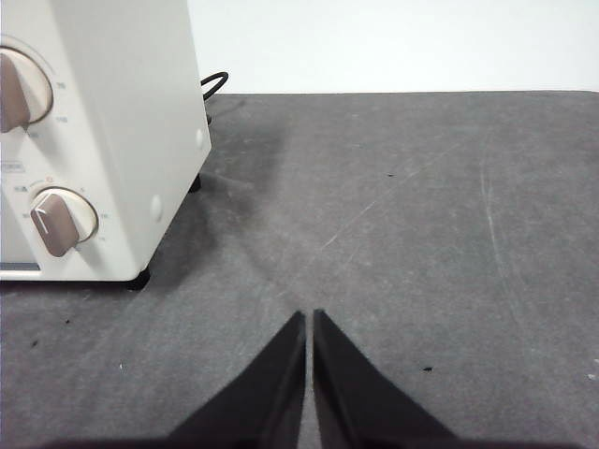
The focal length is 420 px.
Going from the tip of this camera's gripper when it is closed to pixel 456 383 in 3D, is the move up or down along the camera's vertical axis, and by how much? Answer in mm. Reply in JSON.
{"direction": "down", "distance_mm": 60}

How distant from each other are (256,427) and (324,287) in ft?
0.777

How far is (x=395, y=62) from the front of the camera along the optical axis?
2.115 ft

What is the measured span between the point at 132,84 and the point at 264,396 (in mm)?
237

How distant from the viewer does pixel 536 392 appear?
0.759 feet

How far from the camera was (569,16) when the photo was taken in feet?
1.944

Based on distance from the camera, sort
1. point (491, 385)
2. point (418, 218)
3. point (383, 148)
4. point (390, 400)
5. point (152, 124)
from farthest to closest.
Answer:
point (383, 148), point (418, 218), point (152, 124), point (491, 385), point (390, 400)

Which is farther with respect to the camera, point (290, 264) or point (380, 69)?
point (380, 69)

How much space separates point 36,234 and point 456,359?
0.261m

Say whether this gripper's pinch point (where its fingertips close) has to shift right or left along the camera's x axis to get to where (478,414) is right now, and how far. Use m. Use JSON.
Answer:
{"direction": "right", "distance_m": 0.089}

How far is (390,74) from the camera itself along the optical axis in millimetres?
655

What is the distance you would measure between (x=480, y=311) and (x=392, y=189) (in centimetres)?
16.9

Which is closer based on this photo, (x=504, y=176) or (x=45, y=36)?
(x=45, y=36)

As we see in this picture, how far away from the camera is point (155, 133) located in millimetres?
293

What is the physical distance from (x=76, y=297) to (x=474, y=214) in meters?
0.327

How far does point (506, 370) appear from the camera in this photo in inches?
9.58

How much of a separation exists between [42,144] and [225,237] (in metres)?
0.162

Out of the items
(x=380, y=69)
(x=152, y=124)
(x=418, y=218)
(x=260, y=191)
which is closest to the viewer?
(x=152, y=124)

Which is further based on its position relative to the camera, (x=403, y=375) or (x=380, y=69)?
(x=380, y=69)

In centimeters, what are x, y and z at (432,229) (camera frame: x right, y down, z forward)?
(10.8, 0.6, 36.1)

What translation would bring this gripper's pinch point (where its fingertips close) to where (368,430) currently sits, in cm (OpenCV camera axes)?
(0.9, 0.3, -5.6)

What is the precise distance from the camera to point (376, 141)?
0.516 m

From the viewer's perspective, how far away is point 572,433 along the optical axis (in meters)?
0.211

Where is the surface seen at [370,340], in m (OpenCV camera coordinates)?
(0.039, 0.073, 0.263)

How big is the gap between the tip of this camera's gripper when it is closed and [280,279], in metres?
0.190

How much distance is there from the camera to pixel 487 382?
238mm

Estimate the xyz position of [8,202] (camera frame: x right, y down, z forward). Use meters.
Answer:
(-0.171, -0.012, 0.243)
